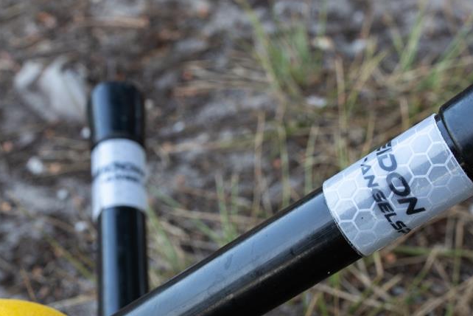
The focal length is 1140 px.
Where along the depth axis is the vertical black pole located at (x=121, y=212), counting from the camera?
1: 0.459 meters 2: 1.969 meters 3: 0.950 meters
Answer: 1
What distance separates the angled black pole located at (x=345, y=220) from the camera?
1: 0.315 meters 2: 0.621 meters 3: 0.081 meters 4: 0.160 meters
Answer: 1
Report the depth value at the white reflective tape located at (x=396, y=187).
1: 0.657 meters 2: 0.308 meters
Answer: 2
